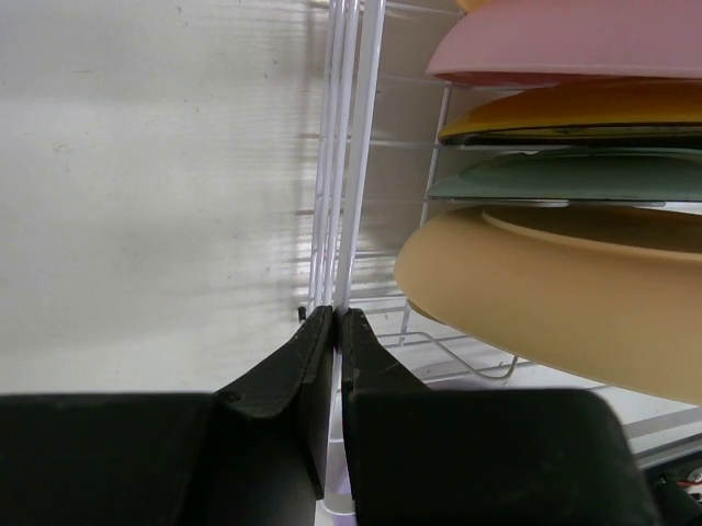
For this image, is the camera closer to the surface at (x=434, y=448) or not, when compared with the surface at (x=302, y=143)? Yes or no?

yes

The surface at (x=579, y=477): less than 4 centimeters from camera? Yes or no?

yes

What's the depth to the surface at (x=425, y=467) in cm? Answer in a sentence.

The surface at (x=425, y=467) appears at a camera distance of 3.0 centimeters.

